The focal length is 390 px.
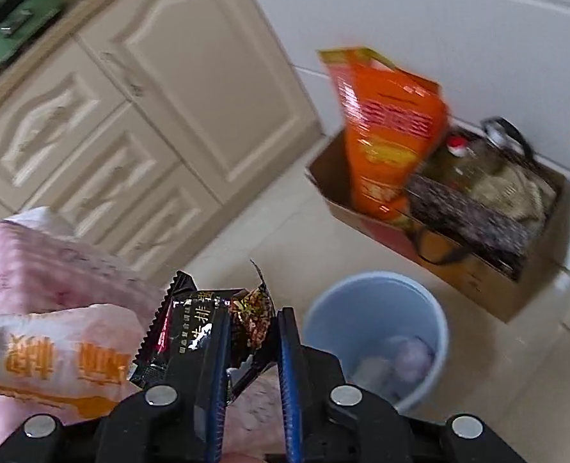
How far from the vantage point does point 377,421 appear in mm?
72

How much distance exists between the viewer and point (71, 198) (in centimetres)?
89.4

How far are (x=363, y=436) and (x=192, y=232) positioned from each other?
1.150m

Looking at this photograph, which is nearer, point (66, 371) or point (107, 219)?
point (66, 371)

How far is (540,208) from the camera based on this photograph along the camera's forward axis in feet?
1.911

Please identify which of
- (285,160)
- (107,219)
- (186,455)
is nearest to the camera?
(186,455)

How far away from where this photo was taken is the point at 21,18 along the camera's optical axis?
0.685 meters

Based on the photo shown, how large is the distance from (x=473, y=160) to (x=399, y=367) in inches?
17.05

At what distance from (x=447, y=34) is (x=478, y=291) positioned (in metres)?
0.500

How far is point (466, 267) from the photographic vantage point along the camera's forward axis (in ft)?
2.315

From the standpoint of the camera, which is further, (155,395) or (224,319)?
(224,319)

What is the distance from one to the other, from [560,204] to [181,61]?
88.6cm

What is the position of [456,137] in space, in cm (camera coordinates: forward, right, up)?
(71.0, 33.9, 18.2)

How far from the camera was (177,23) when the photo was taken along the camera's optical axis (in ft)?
2.732

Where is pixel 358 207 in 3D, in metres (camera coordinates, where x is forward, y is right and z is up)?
(0.959, 0.181, 0.058)

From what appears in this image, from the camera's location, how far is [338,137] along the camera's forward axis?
1004 millimetres

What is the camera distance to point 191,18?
84.7 cm
